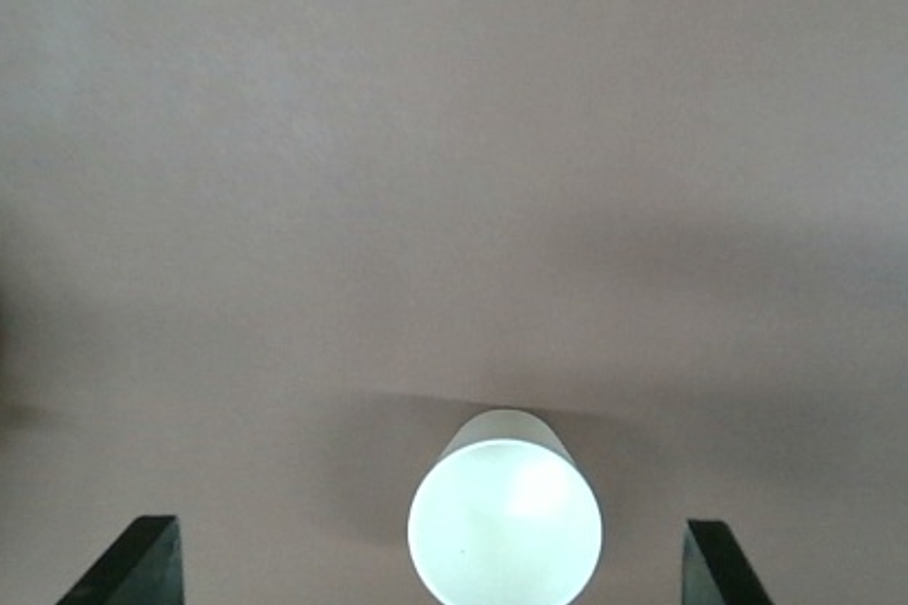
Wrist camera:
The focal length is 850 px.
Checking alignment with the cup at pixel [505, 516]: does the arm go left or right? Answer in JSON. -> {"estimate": "right"}
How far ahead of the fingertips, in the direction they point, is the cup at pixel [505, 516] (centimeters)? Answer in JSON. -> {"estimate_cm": 17.7}
